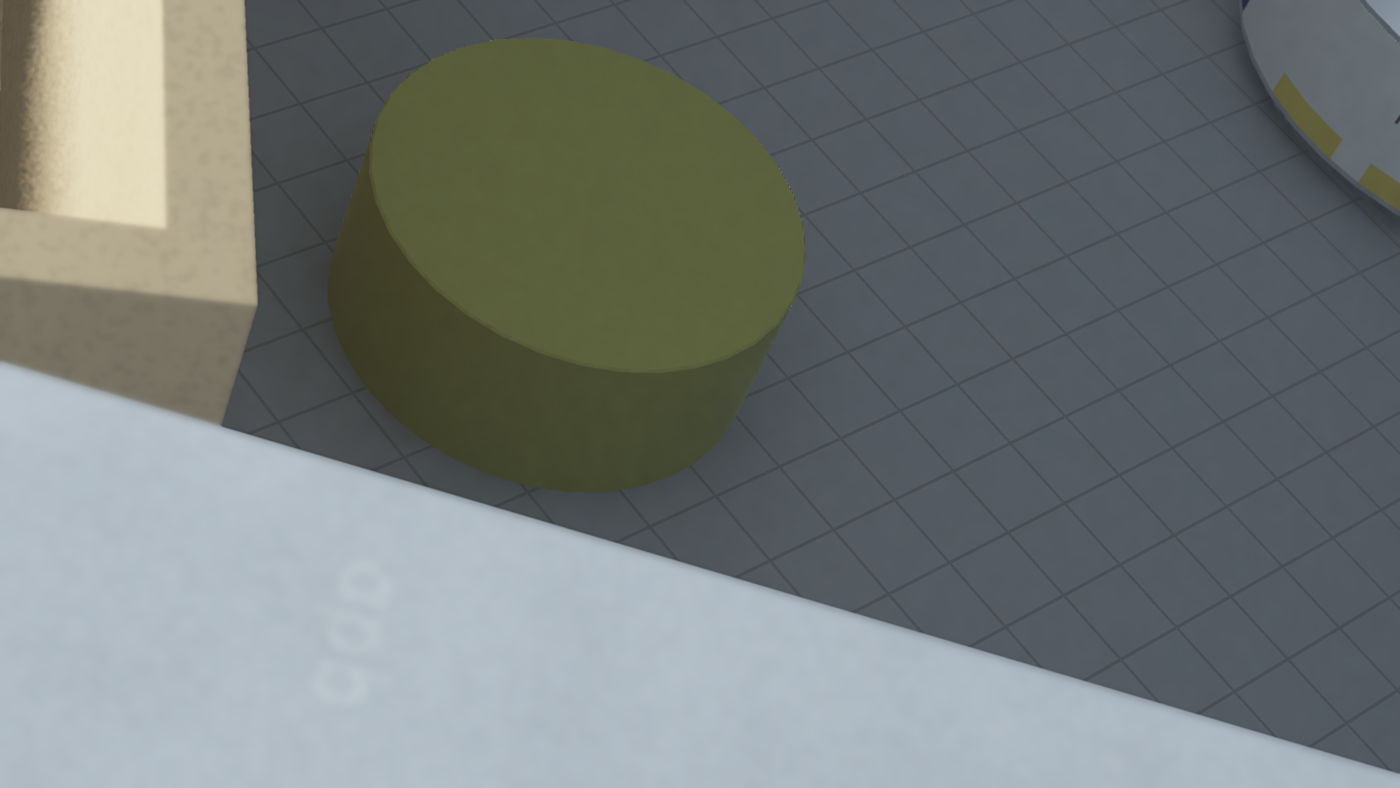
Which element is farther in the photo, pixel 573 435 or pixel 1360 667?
pixel 1360 667

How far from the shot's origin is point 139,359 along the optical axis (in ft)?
0.74

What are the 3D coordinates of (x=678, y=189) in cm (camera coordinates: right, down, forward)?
(-0.3, -2.7, 38.7)

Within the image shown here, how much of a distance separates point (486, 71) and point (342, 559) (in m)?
0.23

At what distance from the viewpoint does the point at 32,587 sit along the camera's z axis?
0.509ft

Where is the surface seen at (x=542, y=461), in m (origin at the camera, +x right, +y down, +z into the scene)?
(-0.020, 0.009, 0.375)

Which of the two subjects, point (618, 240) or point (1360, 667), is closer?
point (618, 240)

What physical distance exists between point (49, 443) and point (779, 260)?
228mm

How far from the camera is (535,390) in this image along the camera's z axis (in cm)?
36.6

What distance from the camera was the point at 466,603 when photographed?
164 mm

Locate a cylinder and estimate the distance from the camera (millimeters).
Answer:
(563, 264), 371 millimeters

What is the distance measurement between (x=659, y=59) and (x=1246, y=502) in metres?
0.11

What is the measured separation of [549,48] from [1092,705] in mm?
238

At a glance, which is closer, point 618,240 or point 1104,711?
point 1104,711

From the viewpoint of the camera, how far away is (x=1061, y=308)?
17.10 inches

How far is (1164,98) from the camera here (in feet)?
1.56

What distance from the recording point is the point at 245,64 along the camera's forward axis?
0.24 m

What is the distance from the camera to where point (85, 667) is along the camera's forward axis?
0.15m
